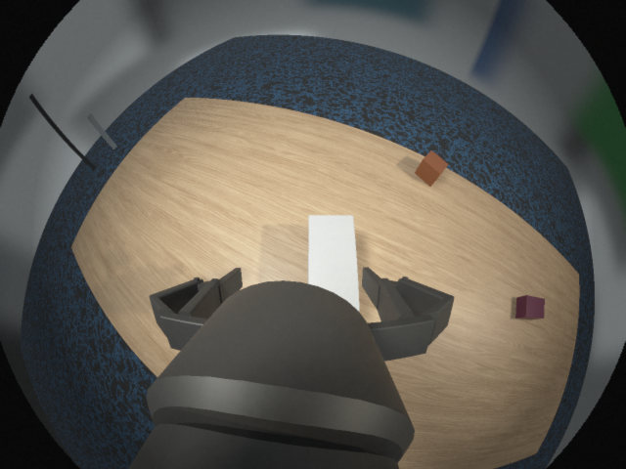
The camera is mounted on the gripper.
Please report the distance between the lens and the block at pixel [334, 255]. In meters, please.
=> Close to 0.24 meters.
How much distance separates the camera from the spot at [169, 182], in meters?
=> It's about 0.38 meters away.
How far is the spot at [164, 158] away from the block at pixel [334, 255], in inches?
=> Somewhere around 19 inches.
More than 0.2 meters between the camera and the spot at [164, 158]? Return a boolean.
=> True
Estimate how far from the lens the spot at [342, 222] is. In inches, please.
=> The spot at [342, 222] sits about 10 inches away.
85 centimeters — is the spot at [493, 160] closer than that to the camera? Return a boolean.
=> False
